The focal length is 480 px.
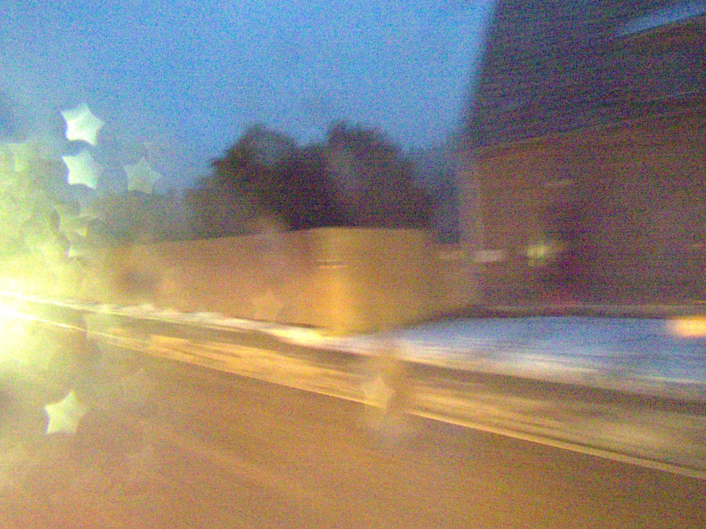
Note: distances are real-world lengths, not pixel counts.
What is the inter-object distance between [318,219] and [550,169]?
743cm

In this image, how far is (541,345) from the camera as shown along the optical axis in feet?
25.7

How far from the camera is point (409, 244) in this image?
1060 cm

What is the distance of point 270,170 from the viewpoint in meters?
16.1

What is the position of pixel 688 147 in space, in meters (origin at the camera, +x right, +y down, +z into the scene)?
(6.61, -2.26, 10.26)

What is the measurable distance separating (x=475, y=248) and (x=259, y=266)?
575cm

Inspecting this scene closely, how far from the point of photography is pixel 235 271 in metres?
10.1

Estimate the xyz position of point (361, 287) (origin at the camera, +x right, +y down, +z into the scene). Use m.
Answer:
(0.14, 0.43, 9.28)

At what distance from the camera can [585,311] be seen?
11.2 m

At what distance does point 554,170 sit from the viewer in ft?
37.9

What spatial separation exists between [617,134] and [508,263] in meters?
3.48

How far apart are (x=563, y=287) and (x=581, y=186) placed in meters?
2.23

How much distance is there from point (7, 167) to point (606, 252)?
185 feet

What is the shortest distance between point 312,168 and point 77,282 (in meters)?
9.23

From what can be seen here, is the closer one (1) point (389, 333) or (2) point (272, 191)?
(1) point (389, 333)

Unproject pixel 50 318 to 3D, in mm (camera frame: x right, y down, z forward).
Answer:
(-8343, 1443, 12527)

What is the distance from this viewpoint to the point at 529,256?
39.1 feet

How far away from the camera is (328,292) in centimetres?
862

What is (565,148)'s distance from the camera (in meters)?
11.4

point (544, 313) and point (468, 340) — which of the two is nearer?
point (468, 340)

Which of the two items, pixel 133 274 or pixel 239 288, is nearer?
pixel 239 288

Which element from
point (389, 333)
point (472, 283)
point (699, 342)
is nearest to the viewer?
point (699, 342)

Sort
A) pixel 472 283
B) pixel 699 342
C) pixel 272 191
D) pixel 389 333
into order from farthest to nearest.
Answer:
1. pixel 272 191
2. pixel 472 283
3. pixel 389 333
4. pixel 699 342
